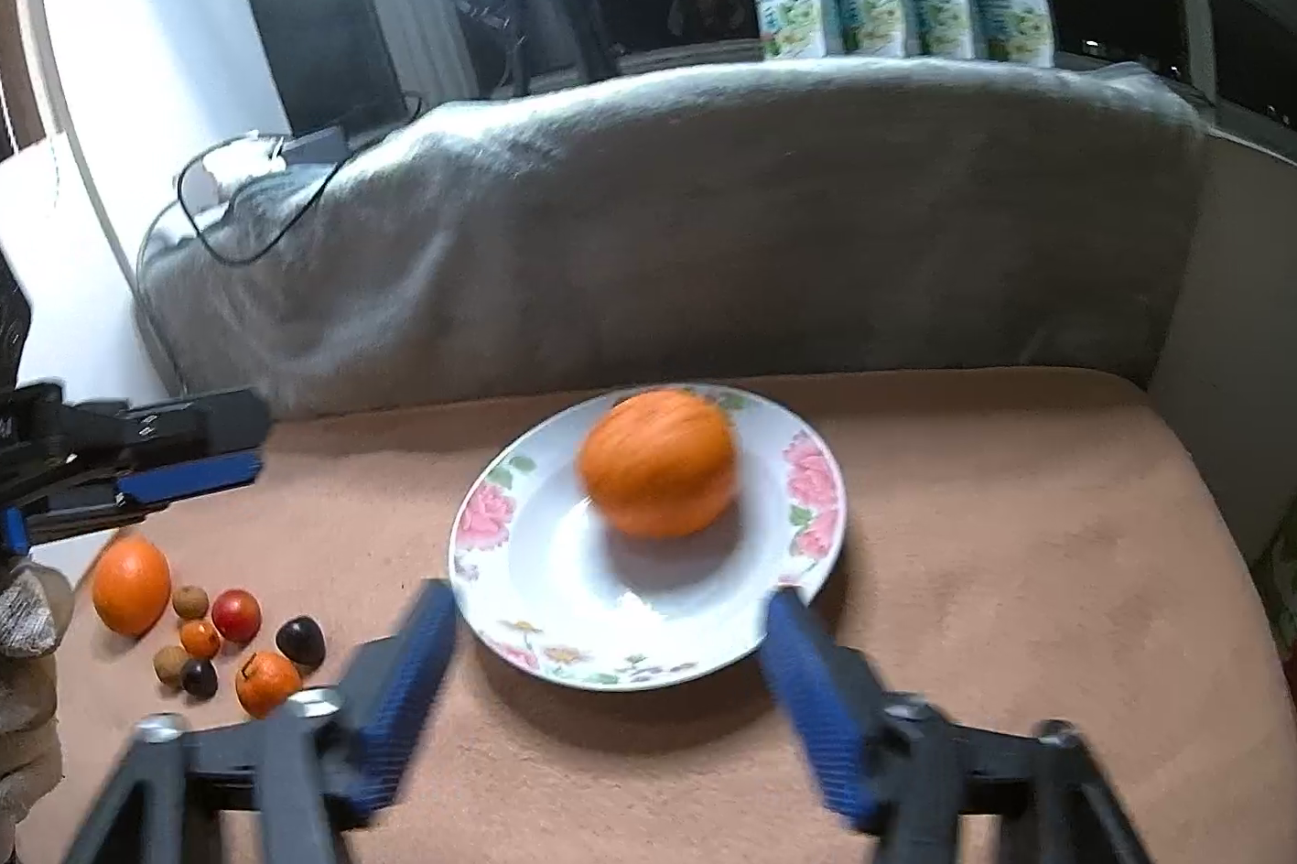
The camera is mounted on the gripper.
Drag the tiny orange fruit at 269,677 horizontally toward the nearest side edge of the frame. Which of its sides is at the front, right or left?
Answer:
Left.
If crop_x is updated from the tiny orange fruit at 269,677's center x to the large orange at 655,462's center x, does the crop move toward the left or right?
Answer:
Right.
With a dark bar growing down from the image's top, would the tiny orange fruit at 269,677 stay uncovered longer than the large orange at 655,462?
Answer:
Yes.
